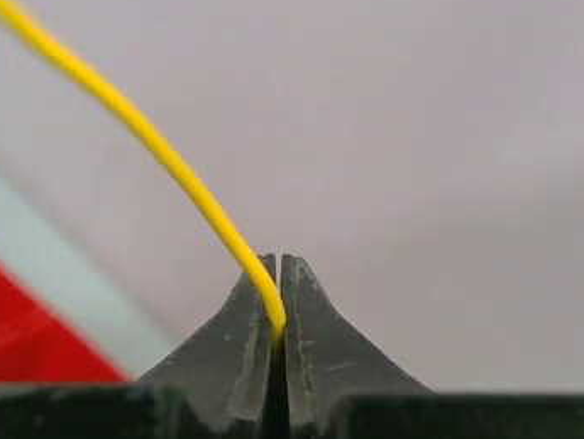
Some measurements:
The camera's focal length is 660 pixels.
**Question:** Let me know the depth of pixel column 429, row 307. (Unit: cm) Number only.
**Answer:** 51.9

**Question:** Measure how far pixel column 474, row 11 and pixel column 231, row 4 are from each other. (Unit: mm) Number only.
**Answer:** 222

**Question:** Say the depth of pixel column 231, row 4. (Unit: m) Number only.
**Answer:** 0.583

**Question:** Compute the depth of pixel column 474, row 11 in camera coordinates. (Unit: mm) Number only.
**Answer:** 469

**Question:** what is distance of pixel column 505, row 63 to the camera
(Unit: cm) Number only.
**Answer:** 46.2

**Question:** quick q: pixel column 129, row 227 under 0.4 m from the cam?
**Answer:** No.

